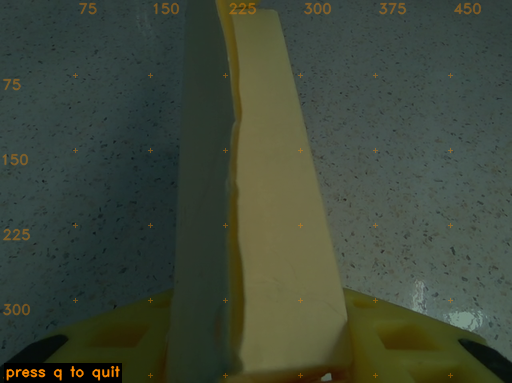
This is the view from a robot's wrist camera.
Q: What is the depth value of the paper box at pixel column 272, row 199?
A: 79 mm.
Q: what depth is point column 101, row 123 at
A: 236 mm.
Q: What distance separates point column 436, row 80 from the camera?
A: 288 mm.
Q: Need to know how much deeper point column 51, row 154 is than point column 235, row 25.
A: 106 mm.
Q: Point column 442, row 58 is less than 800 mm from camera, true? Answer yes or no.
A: Yes.
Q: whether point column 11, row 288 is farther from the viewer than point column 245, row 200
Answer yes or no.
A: Yes.
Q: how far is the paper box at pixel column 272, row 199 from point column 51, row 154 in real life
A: 205 mm.
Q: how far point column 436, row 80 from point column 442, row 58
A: 42 mm.
